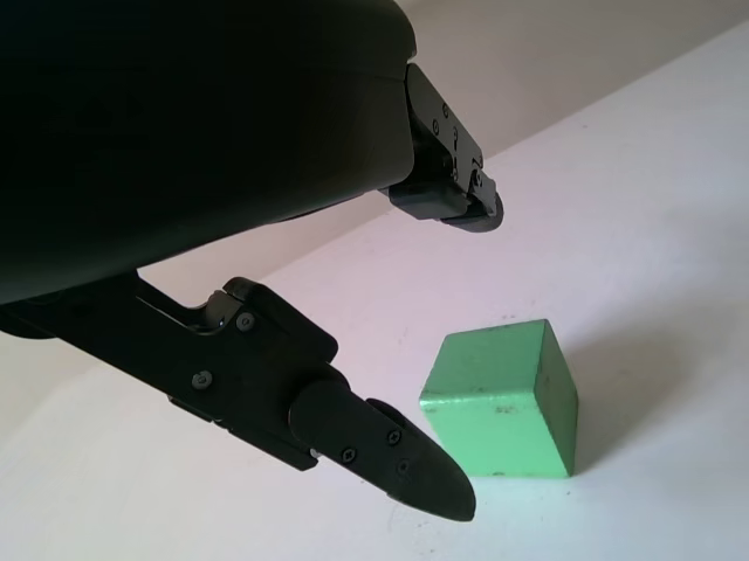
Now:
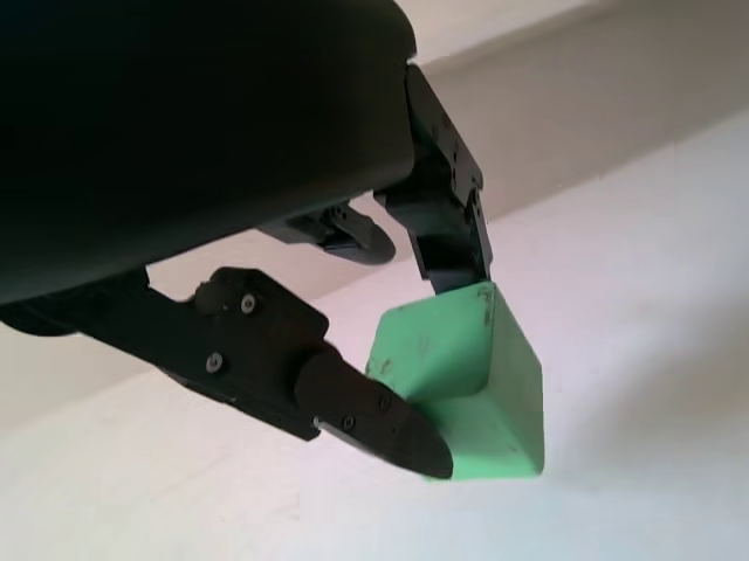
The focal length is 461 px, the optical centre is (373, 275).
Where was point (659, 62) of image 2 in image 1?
out of view
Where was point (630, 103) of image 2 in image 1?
out of view
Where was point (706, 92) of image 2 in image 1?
out of view
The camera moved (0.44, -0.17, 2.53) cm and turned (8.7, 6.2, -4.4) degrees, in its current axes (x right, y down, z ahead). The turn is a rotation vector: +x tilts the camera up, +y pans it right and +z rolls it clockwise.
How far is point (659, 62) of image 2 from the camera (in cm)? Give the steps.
In image 1: out of view, so can't triangulate
Depth ≈ 44.6 cm
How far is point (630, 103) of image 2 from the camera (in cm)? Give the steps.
In image 1: out of view, so can't triangulate
Depth ≈ 45.5 cm
